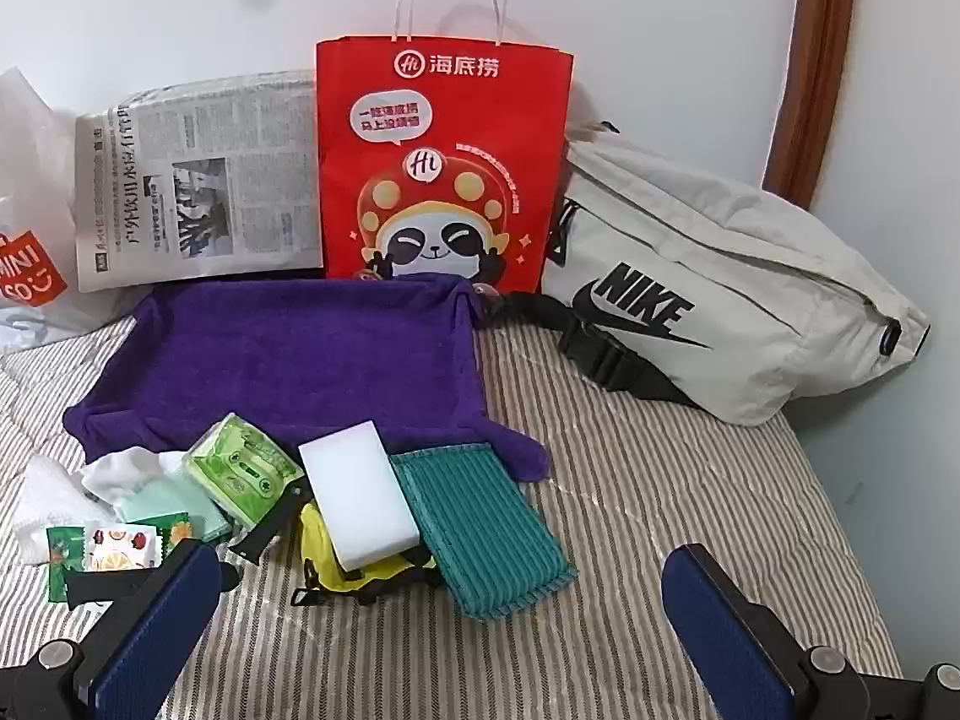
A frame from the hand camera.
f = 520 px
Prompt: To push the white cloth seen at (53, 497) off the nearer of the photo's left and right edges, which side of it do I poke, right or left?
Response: Right.

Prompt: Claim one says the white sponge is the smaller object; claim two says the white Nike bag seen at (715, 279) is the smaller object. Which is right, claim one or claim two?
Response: Claim one.

